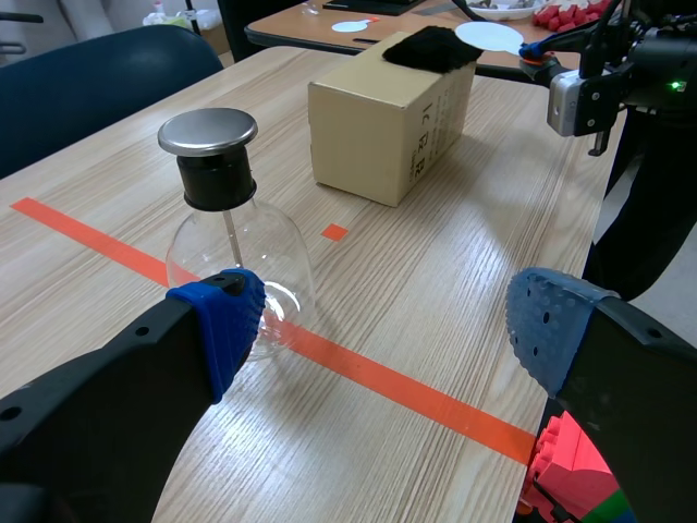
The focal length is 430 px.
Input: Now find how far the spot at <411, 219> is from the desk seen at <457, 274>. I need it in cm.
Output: The spot at <411, 219> lies at a distance from the desk seen at <457, 274> of about 7.9 centimetres.
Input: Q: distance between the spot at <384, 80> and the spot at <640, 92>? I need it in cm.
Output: The actual distance between the spot at <384, 80> and the spot at <640, 92> is close to 20.1 centimetres.
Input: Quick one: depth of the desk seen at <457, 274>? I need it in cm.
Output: In camera coordinates, the desk seen at <457, 274> has a depth of 35.0 centimetres.
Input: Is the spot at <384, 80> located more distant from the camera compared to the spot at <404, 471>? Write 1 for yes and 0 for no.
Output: 1
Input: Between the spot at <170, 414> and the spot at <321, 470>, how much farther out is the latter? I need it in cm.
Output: The depth of the spot at <321, 470> exceeds that of the spot at <170, 414> by 15.4 centimetres.
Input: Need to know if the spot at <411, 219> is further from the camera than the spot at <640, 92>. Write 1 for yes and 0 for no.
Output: 1
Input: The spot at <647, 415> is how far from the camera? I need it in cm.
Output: The spot at <647, 415> is at a depth of 7.8 centimetres.
